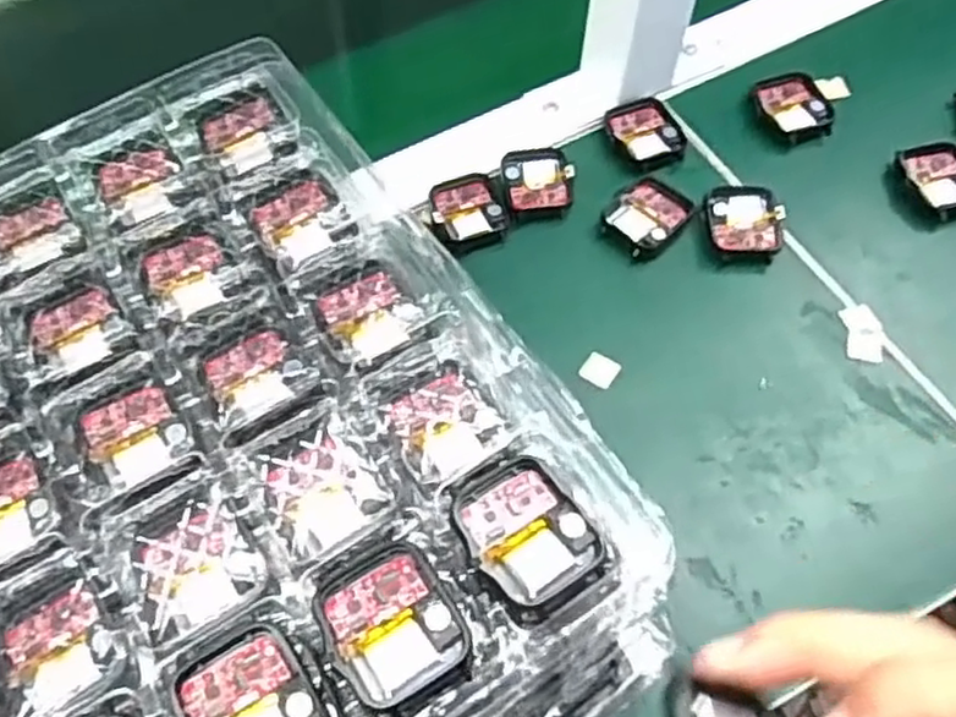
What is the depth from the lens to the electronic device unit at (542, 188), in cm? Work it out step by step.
Edge pixels: (499, 174), (575, 174)
Real span parallel to the image plane ≈ 4.3 cm
Apparent span = 575 − 499 = 76 px
Focal length ≈ 820 px
Depth = focal length × real span / apparent span = 820 × 4.3 / 76 = 46.4 cm
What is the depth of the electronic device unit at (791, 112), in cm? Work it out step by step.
Edge pixels: (751, 106), (833, 106)
Real span parallel to the image plane ≈ 4.8 cm
Apparent span = 833 − 751 = 82 px
Depth = focal length × real span / apparent span = 820 × 4.8 / 82 = 48.0 cm
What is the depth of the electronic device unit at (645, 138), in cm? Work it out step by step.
Edge pixels: (629, 102), (661, 166)
Real span parallel to the image plane ≈ 4.1 cm
Apparent span = √((661 − 629)² + (166 − 102)²) = 72 px
Depth = focal length × real span / apparent span = 820 × 4.1 / 72 = 46.7 cm
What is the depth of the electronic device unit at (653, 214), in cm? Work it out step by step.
Edge pixels: (685, 197), (632, 258)
Real span parallel to the image plane ≈ 4.4 cm
Apparent span = √((685 − 632)² + (258 − 197)²) = 81 px
Depth = focal length × real span / apparent span = 820 × 4.4 / 81 = 44.5 cm
